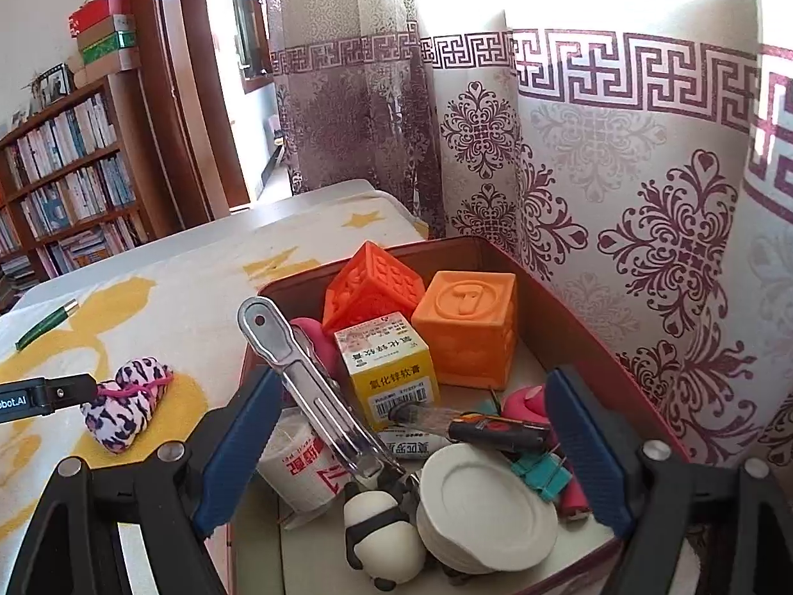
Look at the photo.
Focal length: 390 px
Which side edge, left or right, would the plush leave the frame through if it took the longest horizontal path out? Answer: Right.
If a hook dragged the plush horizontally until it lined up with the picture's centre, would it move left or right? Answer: Right.
